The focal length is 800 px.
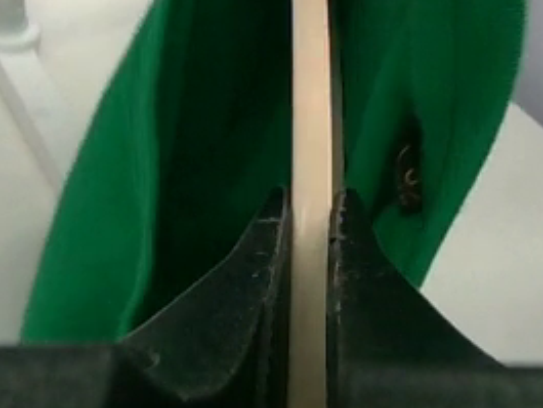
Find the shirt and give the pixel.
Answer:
(197,89)

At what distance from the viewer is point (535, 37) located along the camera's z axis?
2.804 feet

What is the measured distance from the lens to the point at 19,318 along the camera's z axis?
0.479 meters

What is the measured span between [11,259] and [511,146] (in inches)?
19.79

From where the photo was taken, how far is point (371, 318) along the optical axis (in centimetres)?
9.0

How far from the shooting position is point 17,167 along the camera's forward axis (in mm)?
548

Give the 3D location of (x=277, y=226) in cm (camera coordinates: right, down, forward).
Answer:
(0.1, 0.3, 12.9)

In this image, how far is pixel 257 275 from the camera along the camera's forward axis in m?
0.107

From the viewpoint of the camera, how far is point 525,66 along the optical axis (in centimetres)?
87.4

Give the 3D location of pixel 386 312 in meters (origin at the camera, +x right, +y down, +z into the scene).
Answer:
(0.014, 0.013, 0.096)

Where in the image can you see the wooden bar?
[308, 27]

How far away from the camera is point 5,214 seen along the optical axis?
520 mm

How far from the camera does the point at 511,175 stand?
759 mm
